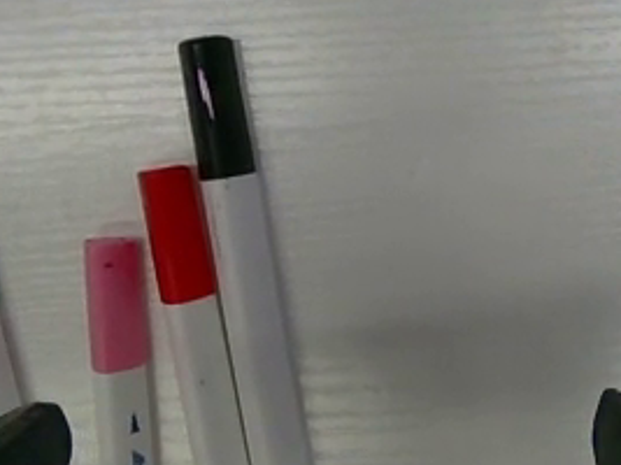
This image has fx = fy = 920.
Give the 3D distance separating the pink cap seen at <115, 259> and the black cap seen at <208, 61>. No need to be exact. 50 mm
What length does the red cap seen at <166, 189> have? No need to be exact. 31 mm
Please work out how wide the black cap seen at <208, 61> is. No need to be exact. 13 mm
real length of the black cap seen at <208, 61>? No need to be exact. 30 mm
